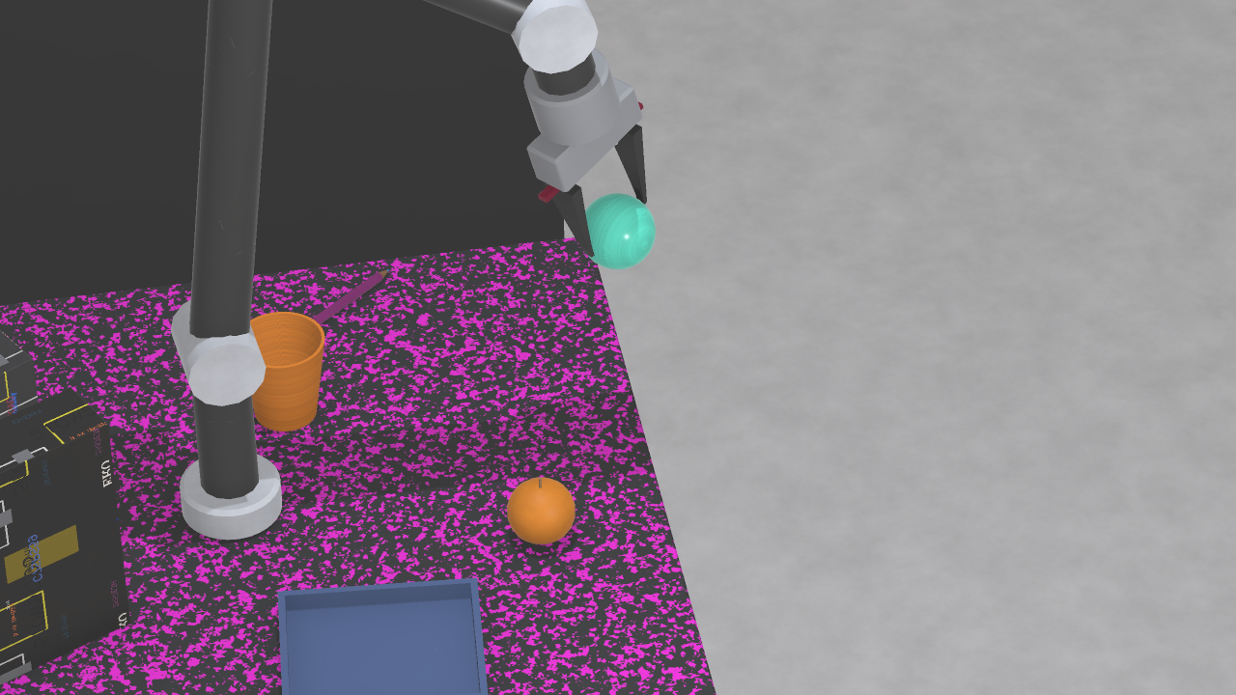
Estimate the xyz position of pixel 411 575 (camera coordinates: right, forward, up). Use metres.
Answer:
(-0.179, 3.994, -0.199)

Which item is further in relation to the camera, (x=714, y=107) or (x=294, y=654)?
(x=714, y=107)

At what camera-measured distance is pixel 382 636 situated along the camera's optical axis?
12.894ft

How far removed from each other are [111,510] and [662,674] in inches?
19.15

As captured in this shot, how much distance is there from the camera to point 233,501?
13.187 ft

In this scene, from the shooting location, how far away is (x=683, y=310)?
5403mm

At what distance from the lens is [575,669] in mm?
3900

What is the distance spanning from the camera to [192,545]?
4028mm

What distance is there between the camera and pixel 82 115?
175.49 inches

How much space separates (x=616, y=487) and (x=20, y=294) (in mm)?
799

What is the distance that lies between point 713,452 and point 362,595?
129.6 cm

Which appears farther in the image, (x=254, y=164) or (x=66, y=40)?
(x=66, y=40)

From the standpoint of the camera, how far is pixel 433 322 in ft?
13.984

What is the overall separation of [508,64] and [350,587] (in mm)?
746

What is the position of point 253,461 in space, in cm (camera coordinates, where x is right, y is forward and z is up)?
(-31.9, 401.5, -10.0)

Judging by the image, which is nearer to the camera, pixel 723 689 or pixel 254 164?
pixel 254 164

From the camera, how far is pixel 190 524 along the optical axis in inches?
158.99

